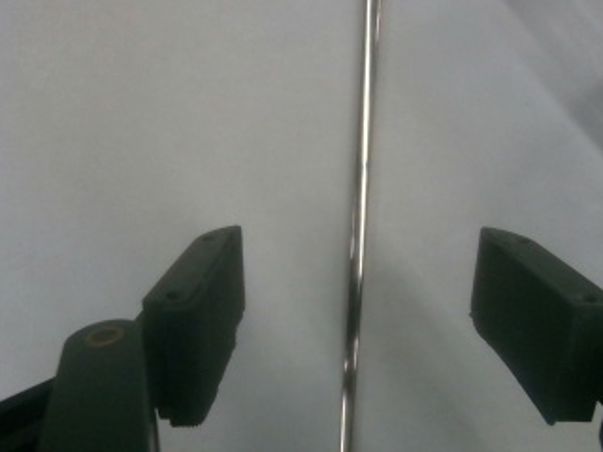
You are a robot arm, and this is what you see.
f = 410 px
> By how much does the camera's distance to the spot at pixel column 14, row 358 exceed its distance to the spot at pixel column 526, row 383?
6.4 cm
> Along the viewing direction, how far away is the spot at pixel column 415, row 287?
13.9 cm
> Find which of the spot at pixel column 125, row 307 and the spot at pixel column 132, row 434 lies farther from the camera.
The spot at pixel column 125, row 307
